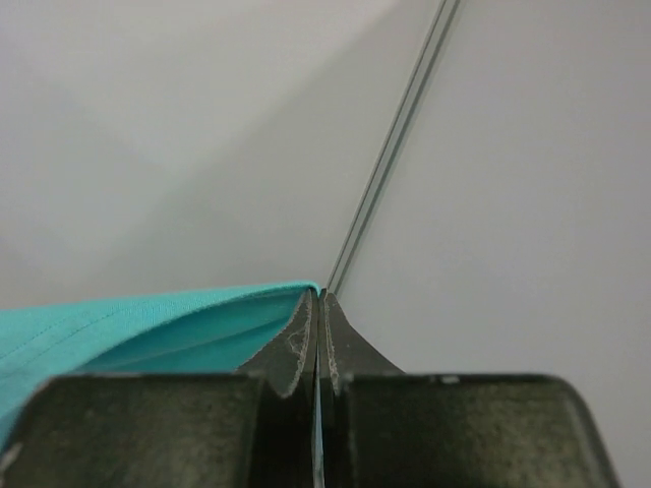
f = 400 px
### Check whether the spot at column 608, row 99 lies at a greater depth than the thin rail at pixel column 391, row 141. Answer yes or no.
No

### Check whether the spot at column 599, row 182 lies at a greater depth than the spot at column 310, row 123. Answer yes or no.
No

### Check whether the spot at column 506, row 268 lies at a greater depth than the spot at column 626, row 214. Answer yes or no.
Yes

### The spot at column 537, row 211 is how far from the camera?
468 mm

